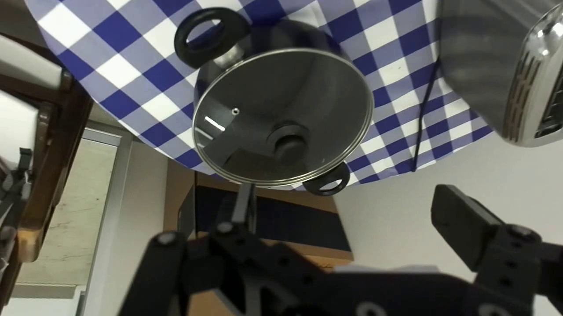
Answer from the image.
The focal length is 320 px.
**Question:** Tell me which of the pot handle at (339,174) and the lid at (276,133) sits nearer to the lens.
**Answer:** The lid.

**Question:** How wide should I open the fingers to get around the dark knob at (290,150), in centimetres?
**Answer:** 4.1 centimetres.

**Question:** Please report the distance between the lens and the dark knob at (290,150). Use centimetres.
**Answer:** 40.5 centimetres.

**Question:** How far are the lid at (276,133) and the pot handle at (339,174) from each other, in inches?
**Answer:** 7.3 inches.

